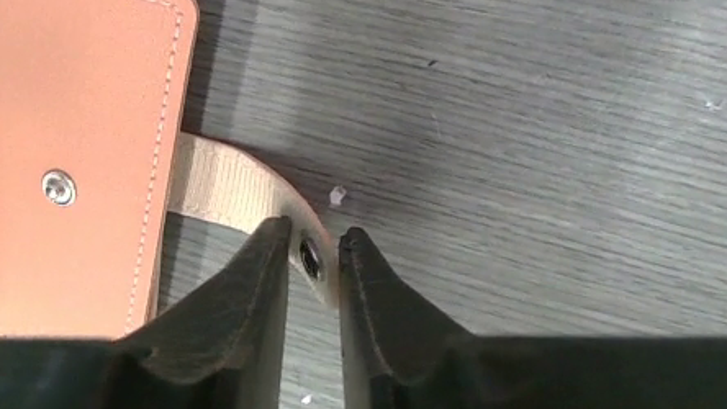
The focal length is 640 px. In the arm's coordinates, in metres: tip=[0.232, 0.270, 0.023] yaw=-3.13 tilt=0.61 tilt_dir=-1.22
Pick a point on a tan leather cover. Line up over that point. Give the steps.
Tan leather cover: pixel (31, 64)
Going straight down, the gripper lands at: (311, 239)
Gap right in the picture ≈ -0.063 m
Gap up in the picture ≈ 0.040 m
Picture right, in the arm's axes = (cos(yaw), sin(yaw)) = (cos(-3.13), sin(-3.13)) = (-1.000, -0.012)
Picture up, in the arm's axes = (-sin(yaw), cos(yaw)) = (0.012, -1.000)
Move = gap right * picture right + gap up * picture up = -0.063 * (-1.000, -0.012) + 0.040 * (0.012, -1.000) = (0.063, -0.039) m
Goal = tip + move = (0.232, 0.270) + (0.063, -0.039) = (0.295, 0.231) m
Length of the move = sqrt(0.063^2 + (-0.039)^2) = 0.074 m
Lined up before moving (within 0.02 m)? 0.074 >= 0.02, so no
